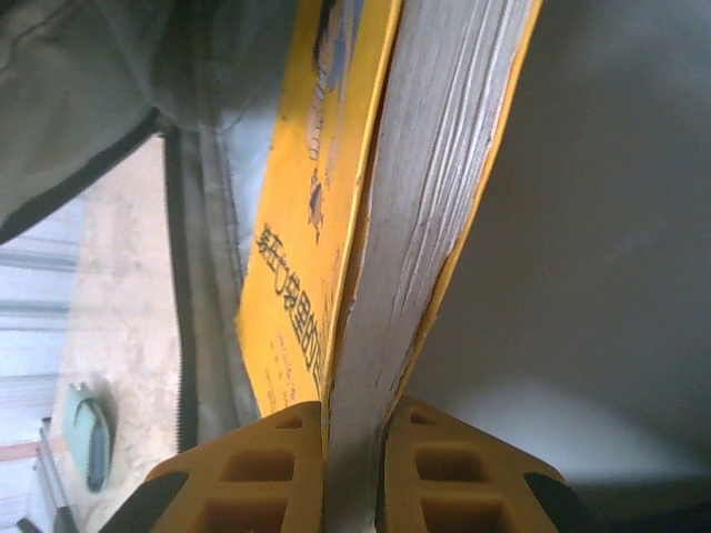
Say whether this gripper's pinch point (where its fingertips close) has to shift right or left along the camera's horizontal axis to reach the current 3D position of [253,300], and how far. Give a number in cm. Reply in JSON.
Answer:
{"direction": "left", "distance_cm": 4.4}

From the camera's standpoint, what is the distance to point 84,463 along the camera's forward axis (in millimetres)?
417

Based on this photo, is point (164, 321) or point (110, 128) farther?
point (164, 321)

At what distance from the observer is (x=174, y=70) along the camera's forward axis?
236 millimetres

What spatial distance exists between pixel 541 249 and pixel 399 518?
11.0 centimetres

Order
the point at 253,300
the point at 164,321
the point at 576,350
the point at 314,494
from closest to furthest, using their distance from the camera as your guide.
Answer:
the point at 314,494 → the point at 576,350 → the point at 253,300 → the point at 164,321

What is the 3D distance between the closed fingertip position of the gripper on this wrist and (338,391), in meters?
0.027

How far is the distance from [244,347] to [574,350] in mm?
136

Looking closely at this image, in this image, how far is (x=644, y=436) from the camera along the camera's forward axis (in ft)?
0.378

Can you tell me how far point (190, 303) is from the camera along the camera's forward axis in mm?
213

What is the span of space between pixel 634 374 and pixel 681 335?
16 millimetres

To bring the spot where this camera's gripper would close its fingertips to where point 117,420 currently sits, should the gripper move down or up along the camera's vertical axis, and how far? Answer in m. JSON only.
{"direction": "down", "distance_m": 0.120}

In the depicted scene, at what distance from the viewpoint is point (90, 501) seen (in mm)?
459

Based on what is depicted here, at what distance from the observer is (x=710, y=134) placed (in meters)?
0.113

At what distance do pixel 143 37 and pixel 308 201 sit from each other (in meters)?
0.156

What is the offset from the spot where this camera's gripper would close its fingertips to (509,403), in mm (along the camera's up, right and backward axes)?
(-13, 51, -51)

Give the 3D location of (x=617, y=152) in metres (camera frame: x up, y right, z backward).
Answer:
(0.033, 0.078, -0.129)

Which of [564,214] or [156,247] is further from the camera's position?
[156,247]

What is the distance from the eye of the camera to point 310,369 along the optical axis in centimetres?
12.6

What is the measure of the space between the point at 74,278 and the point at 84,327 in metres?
0.111

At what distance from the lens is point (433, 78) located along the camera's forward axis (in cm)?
6.0

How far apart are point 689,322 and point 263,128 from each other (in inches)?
7.67

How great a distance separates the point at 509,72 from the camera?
2.42 inches

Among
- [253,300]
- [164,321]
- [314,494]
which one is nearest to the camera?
[314,494]

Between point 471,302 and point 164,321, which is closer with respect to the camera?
point 471,302

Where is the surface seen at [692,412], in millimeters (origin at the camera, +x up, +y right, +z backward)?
(-37, 85, -108)

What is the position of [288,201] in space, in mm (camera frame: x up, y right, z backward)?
(23, -24, -160)
